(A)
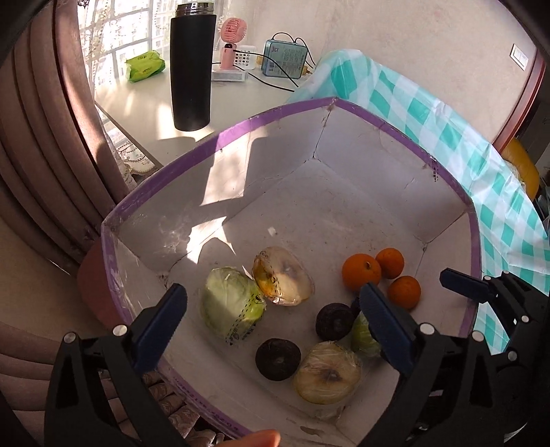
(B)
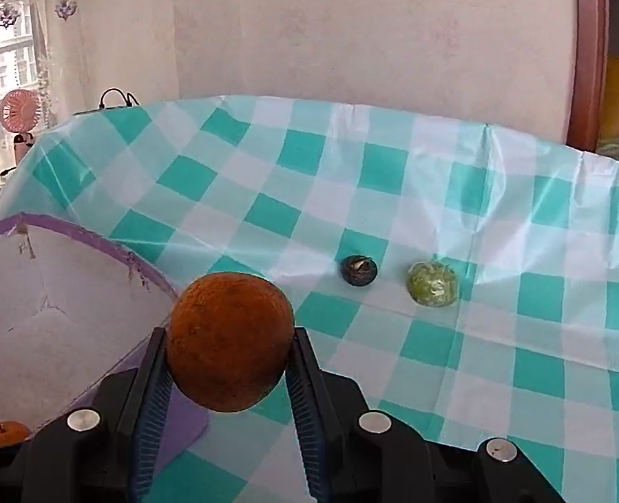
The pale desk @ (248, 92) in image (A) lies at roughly forty-three centimetres from the camera.
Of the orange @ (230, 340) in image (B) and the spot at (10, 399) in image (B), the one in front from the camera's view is the orange @ (230, 340) in image (B).
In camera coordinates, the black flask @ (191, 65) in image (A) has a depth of twenty-two centimetres.
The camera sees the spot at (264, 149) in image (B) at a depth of fifty-seven centimetres.
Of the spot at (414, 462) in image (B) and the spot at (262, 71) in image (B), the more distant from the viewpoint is the spot at (262, 71) in image (B).
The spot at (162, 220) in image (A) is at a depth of sixteen centimetres.
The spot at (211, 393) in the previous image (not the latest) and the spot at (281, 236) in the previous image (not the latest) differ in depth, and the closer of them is the spot at (211, 393) in the previous image (not the latest).
